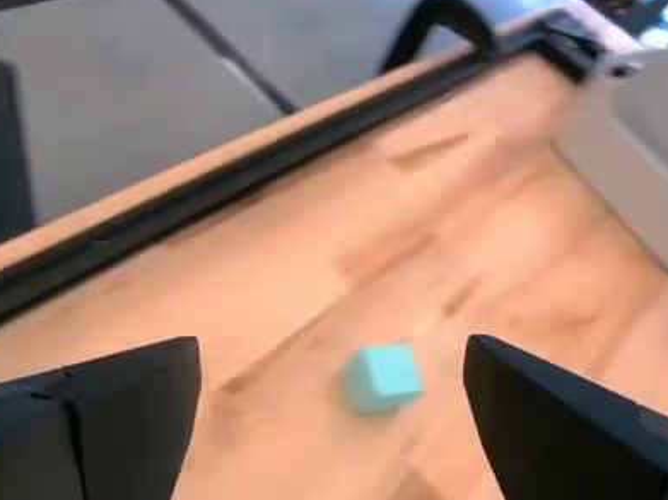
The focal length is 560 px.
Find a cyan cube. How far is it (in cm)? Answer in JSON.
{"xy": [385, 386], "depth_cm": 29.6}
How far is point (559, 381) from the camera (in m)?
0.082
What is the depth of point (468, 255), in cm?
40.9
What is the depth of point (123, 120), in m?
1.522
